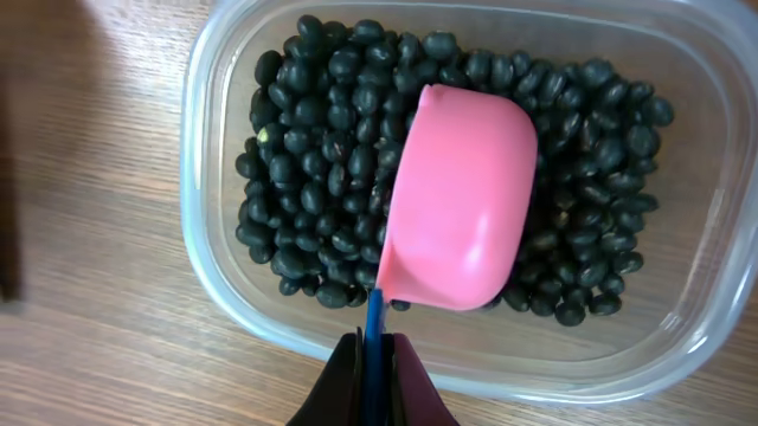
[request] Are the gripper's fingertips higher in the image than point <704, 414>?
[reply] Yes.
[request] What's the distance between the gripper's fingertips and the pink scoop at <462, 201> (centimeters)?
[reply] 4.8 centimeters.
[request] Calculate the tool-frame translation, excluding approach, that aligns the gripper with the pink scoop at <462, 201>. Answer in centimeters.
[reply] 2.5 centimeters to the right and 2.8 centimeters up.
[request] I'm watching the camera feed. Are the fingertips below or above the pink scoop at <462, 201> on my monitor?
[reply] Below.
